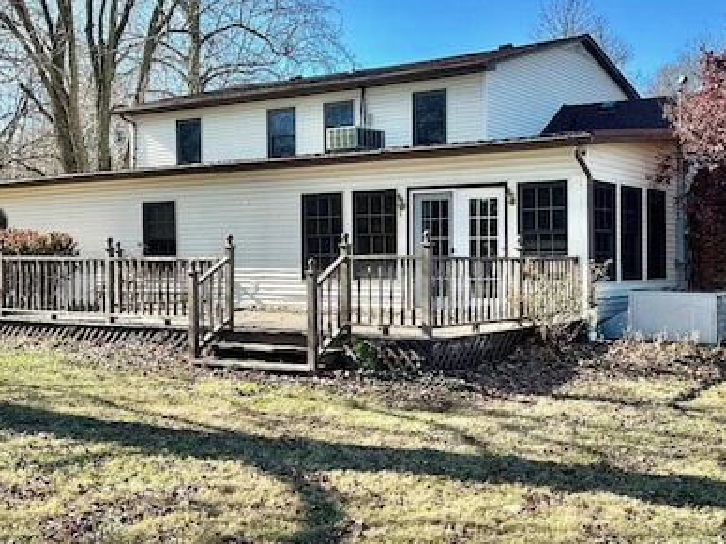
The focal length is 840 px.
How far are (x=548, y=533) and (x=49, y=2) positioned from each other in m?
25.6

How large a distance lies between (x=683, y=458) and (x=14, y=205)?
1751 cm

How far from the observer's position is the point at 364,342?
1005 cm

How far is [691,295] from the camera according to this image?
38.9 feet

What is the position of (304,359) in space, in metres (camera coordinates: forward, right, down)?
(10.60, -0.71, 1.08)

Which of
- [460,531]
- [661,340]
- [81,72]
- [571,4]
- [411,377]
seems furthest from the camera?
[571,4]

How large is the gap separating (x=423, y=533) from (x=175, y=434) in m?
3.13

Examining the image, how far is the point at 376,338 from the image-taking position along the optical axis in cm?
1003

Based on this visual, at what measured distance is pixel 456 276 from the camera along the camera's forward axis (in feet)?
34.7

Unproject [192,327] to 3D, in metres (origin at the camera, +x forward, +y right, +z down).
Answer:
(11.06, -2.17, 0.71)

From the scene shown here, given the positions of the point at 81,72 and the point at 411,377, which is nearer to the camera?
the point at 411,377

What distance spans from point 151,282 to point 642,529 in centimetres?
921

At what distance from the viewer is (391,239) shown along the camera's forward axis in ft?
46.9

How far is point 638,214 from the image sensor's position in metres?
13.6

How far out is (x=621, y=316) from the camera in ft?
42.2

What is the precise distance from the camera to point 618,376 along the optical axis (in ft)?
32.0

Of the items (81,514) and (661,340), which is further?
(661,340)

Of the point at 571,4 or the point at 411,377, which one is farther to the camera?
the point at 571,4

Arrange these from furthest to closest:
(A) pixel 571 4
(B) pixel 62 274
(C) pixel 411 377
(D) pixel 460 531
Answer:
1. (A) pixel 571 4
2. (B) pixel 62 274
3. (C) pixel 411 377
4. (D) pixel 460 531

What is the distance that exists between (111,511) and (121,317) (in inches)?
303

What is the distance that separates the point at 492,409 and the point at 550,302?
3.71 metres

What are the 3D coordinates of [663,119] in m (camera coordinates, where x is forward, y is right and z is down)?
(15.82, 5.84, -2.98)

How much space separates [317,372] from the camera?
9.99 metres
